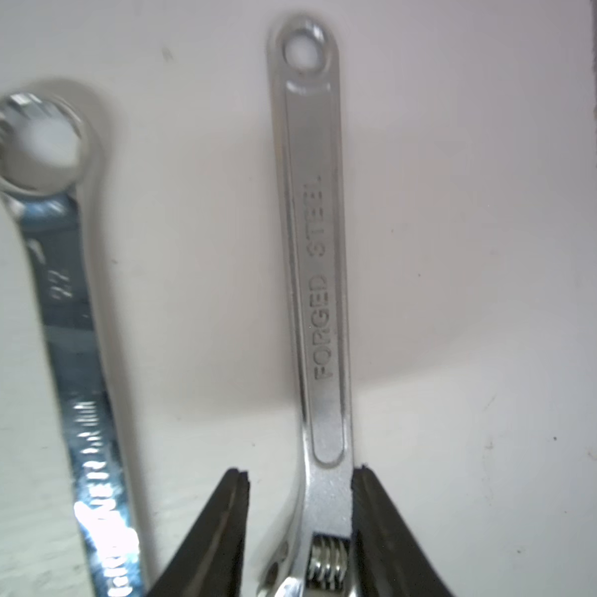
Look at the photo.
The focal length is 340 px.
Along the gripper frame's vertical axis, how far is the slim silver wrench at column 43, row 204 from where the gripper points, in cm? 6.5 cm up
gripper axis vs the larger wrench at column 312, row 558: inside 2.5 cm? no
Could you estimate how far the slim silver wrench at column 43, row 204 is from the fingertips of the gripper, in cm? 11.2 cm
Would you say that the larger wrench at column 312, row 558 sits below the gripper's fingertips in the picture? yes
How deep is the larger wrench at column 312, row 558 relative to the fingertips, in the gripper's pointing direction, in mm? 14 mm
